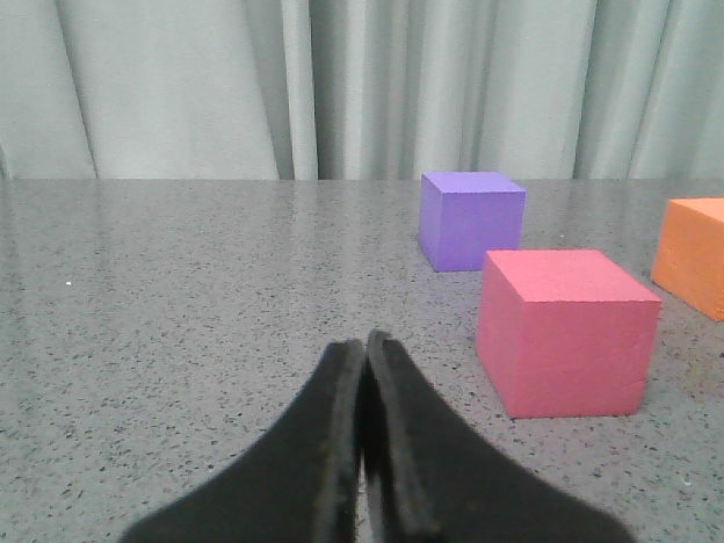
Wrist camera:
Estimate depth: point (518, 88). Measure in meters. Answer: 0.652 meters or so.
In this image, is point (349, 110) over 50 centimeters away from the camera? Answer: yes
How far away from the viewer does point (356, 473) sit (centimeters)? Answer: The camera is 8.5 centimeters from point (356, 473).
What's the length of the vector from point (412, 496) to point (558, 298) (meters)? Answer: That's roughly 0.193 meters.
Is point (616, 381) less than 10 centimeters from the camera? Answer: no
